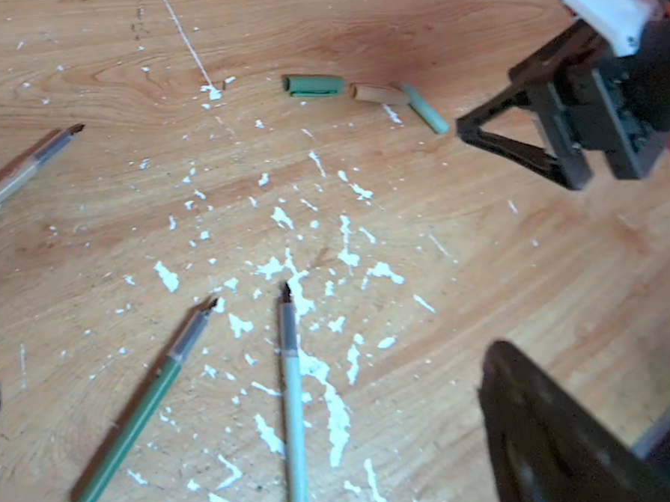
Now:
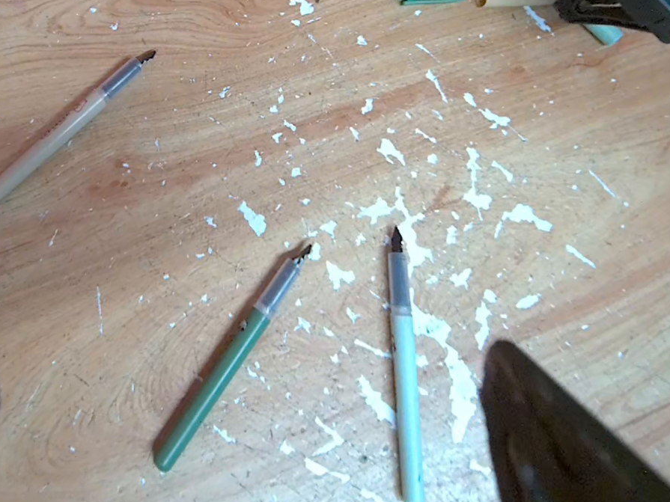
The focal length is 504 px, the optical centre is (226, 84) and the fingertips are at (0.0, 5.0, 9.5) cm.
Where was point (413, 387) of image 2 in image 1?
[300, 420]
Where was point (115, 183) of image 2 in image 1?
[42, 245]
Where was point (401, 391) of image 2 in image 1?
[290, 425]
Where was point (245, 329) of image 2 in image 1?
[160, 376]
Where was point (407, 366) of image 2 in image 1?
[295, 402]
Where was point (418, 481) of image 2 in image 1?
out of view
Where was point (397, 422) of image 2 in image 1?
[287, 453]
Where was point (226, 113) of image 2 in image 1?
[145, 182]
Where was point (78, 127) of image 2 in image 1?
[9, 192]
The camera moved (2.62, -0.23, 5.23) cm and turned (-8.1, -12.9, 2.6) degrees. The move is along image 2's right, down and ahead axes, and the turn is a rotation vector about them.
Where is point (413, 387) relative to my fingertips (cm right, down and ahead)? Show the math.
Match in image 1: (300, 420)
Lens distortion: small, but non-square pixels can throw off triangulation
Estimated depth ≈ 25.9 cm
Right of the camera ≈ 9.6 cm
Down from the camera ≈ 14.6 cm
Offset = (right, down, depth) − fingertips = (9.6, 14.6, 25.9) − (0.0, 5.0, 9.5) = (9.6, 9.6, 16.4) cm
Between the fingers? no
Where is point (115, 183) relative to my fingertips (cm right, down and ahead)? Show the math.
Match in image 1: (42, 245)
Lens distortion: small
Corrected for the turn = (42, 245) rotated by (8.1, 12.9, -2.6) degrees = (172, 168)
Parallax in x = 172 − 115 = 57 px
Pixels from centre = 172 − 226 = -54 px
Depth = (focal length × move right − pixels from centre × move ahead) / parallax = (504 × 2.62 − (-54) × 5.23) / 57 = (1320.48 − (-282.42)) / 57 = 1602.9 / 57 = 28.1 cm
Right of the camera ≈ -6.2 cm
Down from the camera ≈ 5.2 cm
Offset = (right, down, depth) − fingertips = (-6.2, 5.2, 28.1) − (0.0, 5.0, 9.5) = (-6.2, 0.2, 18.6) cm
Between the fingers? no
